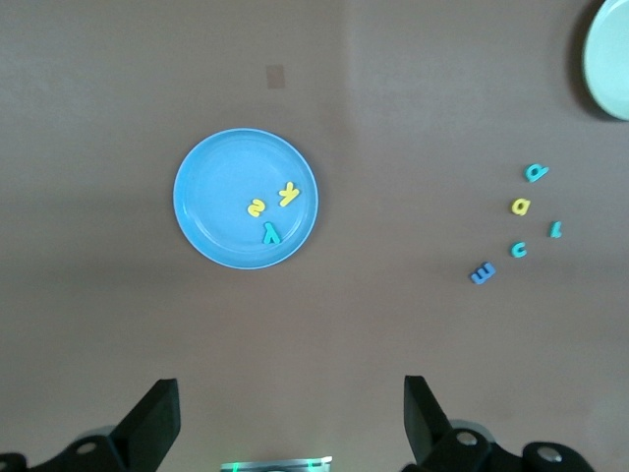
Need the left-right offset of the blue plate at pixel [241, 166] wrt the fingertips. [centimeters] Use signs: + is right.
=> -9.8
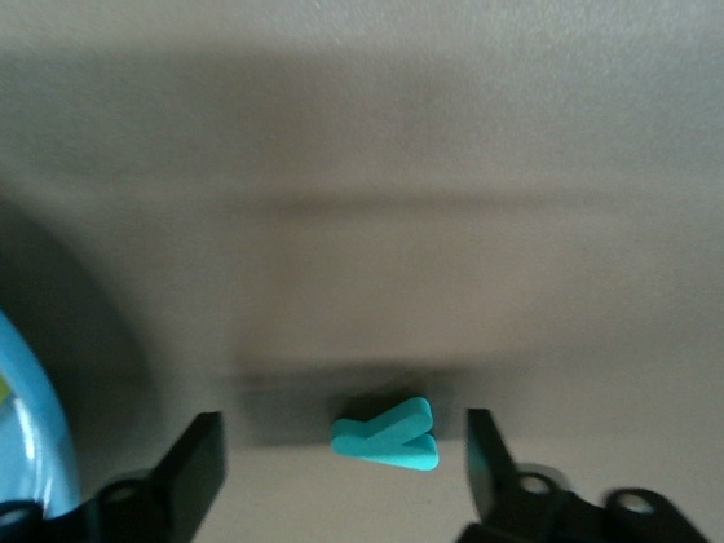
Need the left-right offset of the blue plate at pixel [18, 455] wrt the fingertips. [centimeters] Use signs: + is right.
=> -10.1
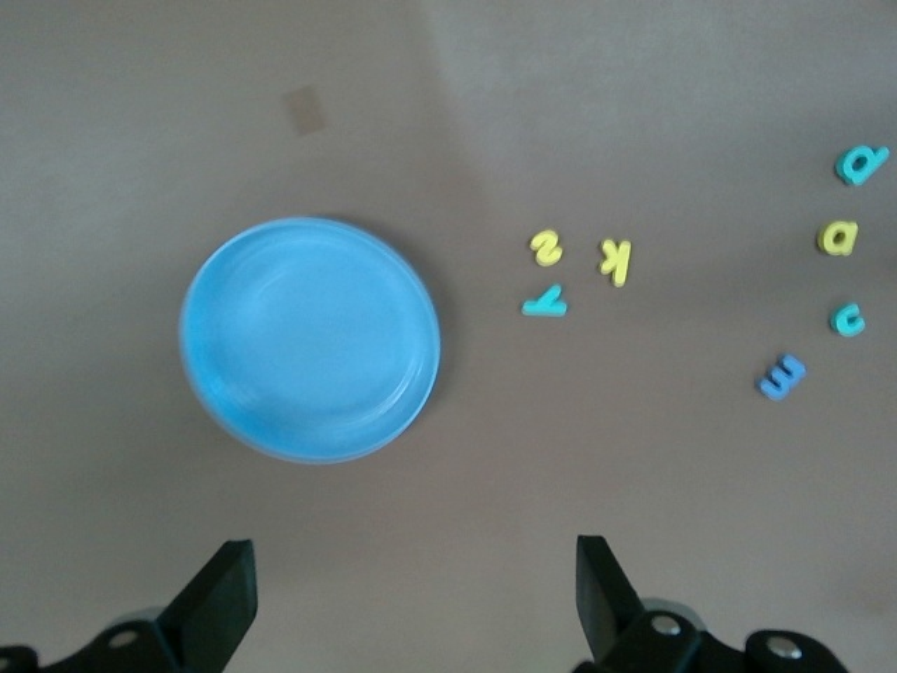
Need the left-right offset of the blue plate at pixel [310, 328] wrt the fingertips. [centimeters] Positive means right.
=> -10.5
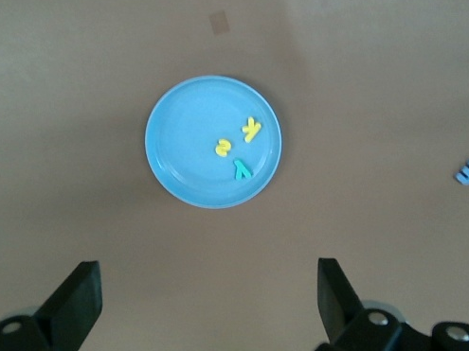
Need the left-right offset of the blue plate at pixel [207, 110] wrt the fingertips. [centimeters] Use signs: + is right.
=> -3.0
